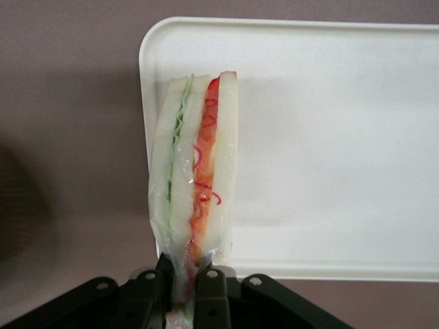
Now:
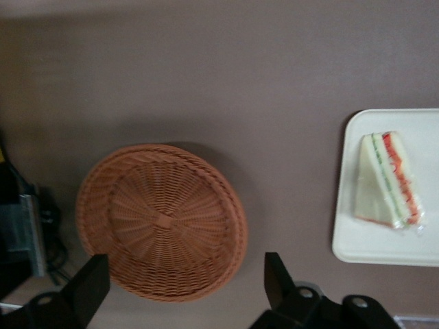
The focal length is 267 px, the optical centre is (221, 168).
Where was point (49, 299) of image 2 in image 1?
on the gripper
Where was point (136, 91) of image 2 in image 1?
out of view
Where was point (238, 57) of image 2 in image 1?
out of view
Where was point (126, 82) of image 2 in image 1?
out of view
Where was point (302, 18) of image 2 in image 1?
out of view
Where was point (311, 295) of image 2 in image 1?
on the gripper
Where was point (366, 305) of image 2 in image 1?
on the gripper
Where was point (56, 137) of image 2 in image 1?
out of view
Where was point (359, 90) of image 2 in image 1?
out of view
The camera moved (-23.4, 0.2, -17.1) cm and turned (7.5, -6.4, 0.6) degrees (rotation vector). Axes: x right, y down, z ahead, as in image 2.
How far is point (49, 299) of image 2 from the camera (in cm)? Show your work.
Match in image 1: it moves with the camera, so can't triangulate
Estimated depth ≈ 9.9 cm
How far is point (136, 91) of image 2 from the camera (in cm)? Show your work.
Match in image 1: out of view, so can't triangulate
Estimated depth ≈ 43.6 cm
